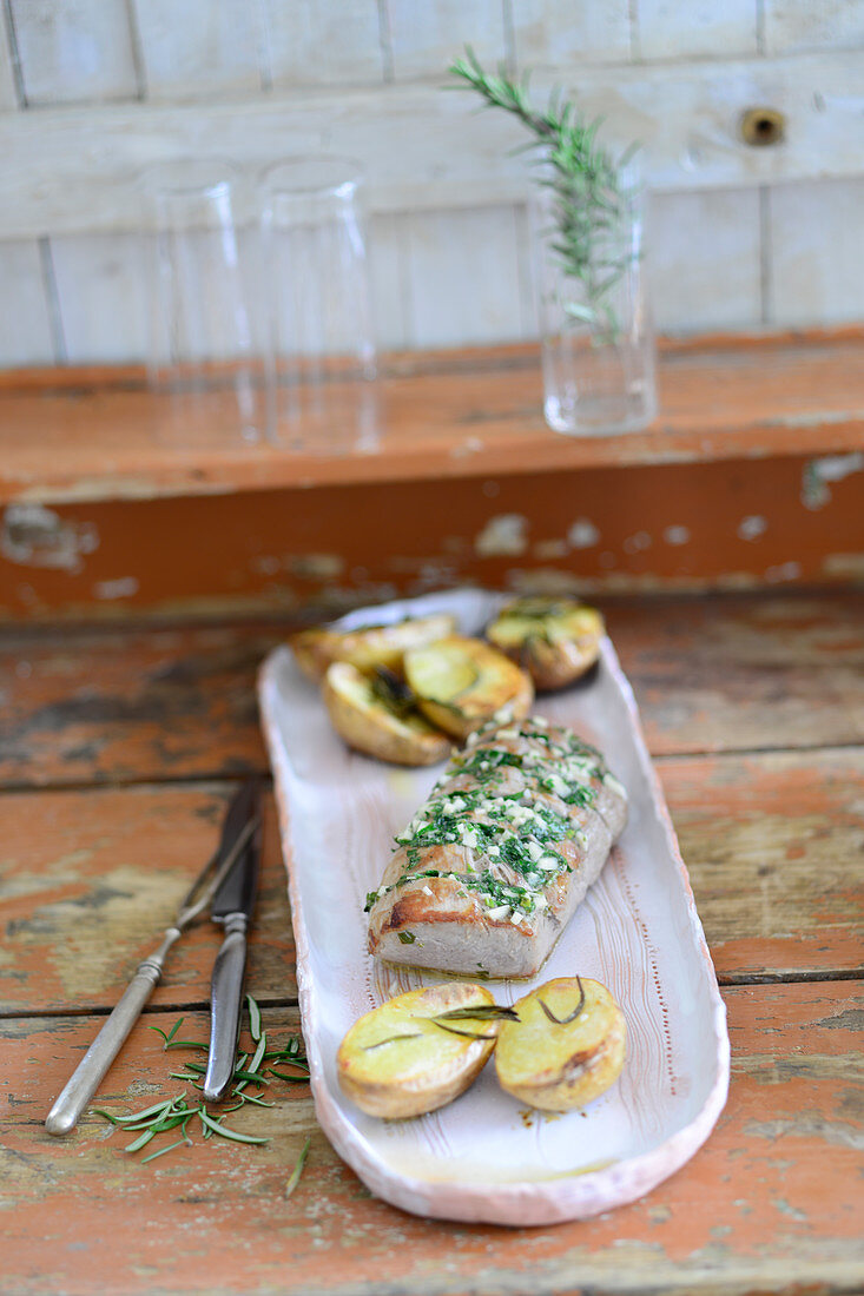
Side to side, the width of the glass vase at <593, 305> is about 0.057m.
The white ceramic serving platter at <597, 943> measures 0.182m across.
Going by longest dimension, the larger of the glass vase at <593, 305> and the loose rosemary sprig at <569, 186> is the loose rosemary sprig.
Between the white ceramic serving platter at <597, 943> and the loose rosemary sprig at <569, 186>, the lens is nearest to the white ceramic serving platter.
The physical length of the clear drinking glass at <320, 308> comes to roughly 0.162m.
